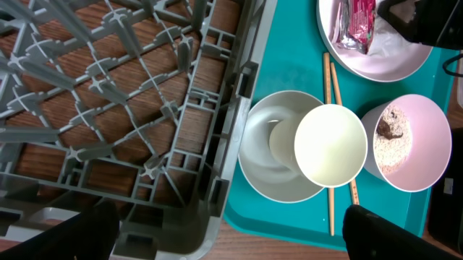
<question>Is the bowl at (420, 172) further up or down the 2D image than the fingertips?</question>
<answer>Up</answer>
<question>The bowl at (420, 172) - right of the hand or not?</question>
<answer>Yes</answer>
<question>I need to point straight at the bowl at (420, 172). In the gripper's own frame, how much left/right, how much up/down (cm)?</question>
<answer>24.9 to the right, 11.3 down</answer>
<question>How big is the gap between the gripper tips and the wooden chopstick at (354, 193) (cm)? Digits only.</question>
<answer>28.0</answer>
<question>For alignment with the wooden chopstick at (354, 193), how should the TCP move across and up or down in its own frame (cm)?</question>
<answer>16.5 to the right, 14.3 down</answer>
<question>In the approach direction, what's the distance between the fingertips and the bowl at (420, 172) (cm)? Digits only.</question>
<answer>18.2</answer>
